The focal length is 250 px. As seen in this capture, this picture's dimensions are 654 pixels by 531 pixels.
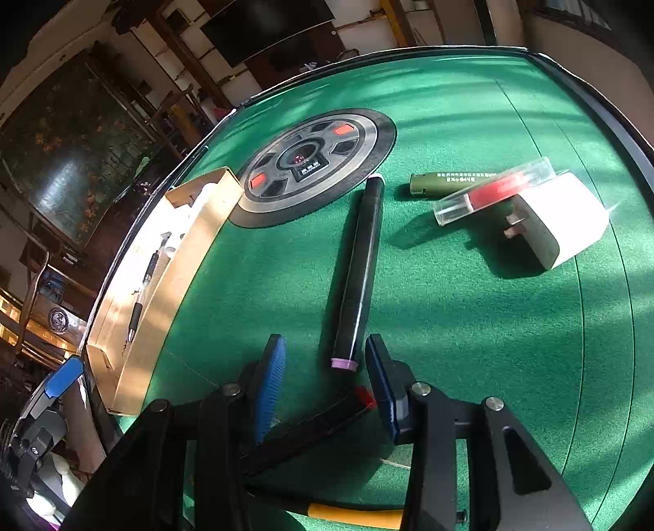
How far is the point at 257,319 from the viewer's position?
7.09 inches

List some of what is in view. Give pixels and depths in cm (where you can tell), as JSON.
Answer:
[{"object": "black marker", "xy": [360, 266], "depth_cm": 15.2}, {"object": "yellow pencil", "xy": [355, 517]}, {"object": "round console", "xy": [310, 159], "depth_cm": 26.6}, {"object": "green lighter", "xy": [449, 181], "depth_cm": 15.4}, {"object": "white plug adapter", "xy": [568, 228]}]

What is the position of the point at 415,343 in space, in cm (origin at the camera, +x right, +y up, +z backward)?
(4.8, -3.6, -12.5)

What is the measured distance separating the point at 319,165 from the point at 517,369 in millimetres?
249

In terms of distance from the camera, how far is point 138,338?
18.7 centimetres

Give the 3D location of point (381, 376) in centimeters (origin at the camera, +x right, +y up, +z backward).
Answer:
(2.0, -3.6, -8.2)

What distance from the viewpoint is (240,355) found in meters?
0.169

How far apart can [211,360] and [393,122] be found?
0.306m

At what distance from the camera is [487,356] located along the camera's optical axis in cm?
10.4

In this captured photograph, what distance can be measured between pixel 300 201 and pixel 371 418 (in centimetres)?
19.1

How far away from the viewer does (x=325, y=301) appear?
0.163 metres

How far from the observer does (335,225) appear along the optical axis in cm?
19.4

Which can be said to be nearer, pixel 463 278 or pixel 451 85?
pixel 463 278

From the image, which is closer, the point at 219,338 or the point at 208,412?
the point at 208,412

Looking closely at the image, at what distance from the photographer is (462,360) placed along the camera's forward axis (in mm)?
109

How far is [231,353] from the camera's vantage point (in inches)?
6.86

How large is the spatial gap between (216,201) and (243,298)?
0.130m
